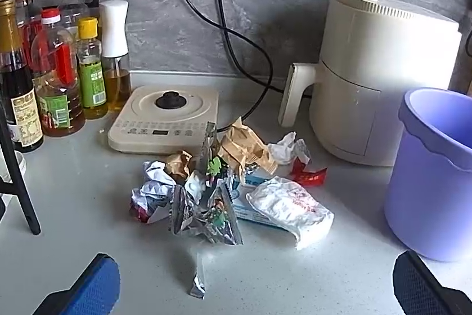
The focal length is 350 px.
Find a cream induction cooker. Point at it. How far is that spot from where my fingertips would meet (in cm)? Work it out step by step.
Where the fingertips would meet: pixel (253, 250), depth ≈ 13.1 cm
Cream induction cooker: pixel (159, 120), depth ≈ 55.6 cm
Ahead = object depth - fingertip depth = 55.6 - 13.1 = 42.5 cm
Right of the fingertips ≈ -15.6 cm
Down from the fingertips ≈ -10.0 cm
Straight-line distance = sqrt(ahead^2 + right^2 + down^2) = sqrt(42.5^2 + (-15.6)^2 + (-10.0)^2) = 46.4 cm
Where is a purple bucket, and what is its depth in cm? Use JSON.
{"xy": [466, 158], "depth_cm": 28.2}
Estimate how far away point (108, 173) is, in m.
0.47
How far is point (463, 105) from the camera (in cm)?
42.1
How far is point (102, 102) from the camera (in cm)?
59.4
